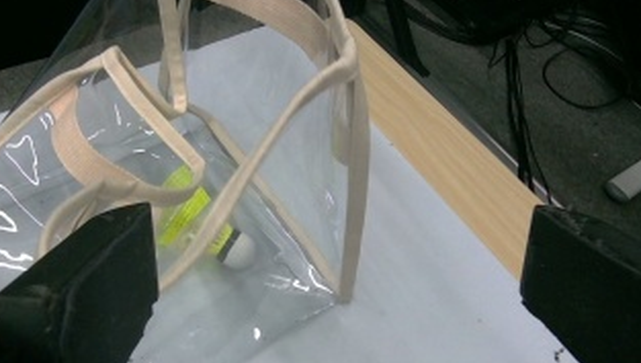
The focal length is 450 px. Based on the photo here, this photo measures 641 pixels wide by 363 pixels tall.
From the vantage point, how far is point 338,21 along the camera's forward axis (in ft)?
0.61

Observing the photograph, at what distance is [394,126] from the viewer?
18.03 inches

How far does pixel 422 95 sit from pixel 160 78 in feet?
0.93

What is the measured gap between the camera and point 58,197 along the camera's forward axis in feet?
1.13

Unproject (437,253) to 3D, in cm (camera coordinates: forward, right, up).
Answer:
(36.0, 9.3, -5.8)

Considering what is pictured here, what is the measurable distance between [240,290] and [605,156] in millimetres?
1342

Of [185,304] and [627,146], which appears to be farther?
[627,146]

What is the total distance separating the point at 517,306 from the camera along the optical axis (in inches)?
13.47

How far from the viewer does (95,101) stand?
11.20 inches

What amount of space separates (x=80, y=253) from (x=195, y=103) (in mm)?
356

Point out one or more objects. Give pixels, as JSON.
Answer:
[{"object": "shuttlecock", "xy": [191, 216]}, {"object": "bag", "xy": [177, 158]}]

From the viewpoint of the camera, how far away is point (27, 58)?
1.16 metres

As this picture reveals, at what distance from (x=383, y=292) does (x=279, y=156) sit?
0.475 feet

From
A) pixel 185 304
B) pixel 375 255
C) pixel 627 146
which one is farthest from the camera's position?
pixel 627 146

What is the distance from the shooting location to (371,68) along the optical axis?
50.3 cm

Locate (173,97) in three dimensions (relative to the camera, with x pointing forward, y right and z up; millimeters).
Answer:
(312, -104, 59)

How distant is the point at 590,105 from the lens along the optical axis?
1.43m

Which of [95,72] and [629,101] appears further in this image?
[629,101]
